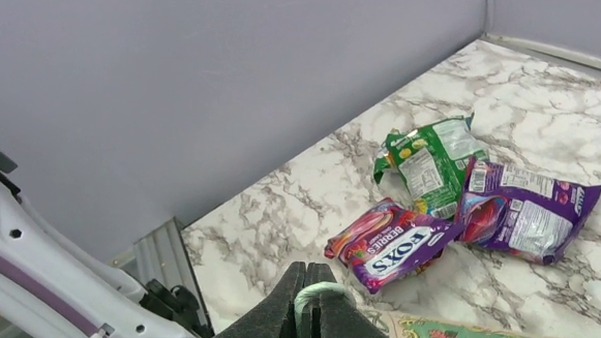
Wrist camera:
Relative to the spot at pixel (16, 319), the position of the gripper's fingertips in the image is higher.
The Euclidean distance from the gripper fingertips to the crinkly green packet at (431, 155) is 17.0 inches.
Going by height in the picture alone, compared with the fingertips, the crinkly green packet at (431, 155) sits higher.
